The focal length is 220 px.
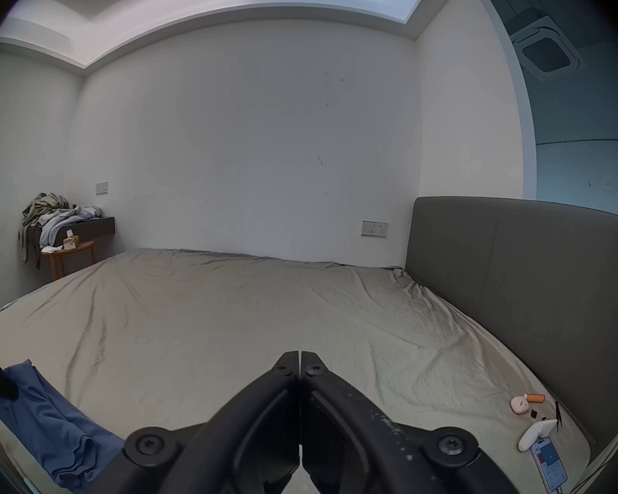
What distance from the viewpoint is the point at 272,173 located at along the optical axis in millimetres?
1304

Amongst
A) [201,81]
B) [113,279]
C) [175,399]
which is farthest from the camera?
[201,81]

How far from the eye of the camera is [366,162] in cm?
130.1

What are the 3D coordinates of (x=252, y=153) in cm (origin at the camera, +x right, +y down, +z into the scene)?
(-35.4, -59.6, 127.5)

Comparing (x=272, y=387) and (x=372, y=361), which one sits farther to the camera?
(x=372, y=361)

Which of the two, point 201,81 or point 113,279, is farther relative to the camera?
point 201,81

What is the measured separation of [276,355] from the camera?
50.5 cm

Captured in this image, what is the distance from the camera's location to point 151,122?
46.53 inches

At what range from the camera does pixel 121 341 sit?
1.359ft

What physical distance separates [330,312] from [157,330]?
0.58 meters

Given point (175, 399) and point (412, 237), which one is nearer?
point (175, 399)

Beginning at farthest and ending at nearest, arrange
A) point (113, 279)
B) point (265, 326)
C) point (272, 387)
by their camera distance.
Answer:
point (113, 279) → point (265, 326) → point (272, 387)

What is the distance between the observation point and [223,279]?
0.97 m

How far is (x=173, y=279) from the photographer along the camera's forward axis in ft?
2.92

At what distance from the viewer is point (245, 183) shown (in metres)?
1.31

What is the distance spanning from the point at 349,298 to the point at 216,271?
67.5cm

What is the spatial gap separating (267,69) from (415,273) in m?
1.66

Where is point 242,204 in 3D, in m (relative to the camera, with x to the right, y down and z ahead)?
(-0.423, -0.276, 1.335)

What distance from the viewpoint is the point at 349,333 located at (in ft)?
2.07

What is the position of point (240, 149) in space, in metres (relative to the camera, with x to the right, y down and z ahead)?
(-0.436, -0.630, 1.266)

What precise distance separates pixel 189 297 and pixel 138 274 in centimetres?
41.7

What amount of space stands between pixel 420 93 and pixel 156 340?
6.499ft

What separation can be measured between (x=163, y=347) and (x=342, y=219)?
118.1cm
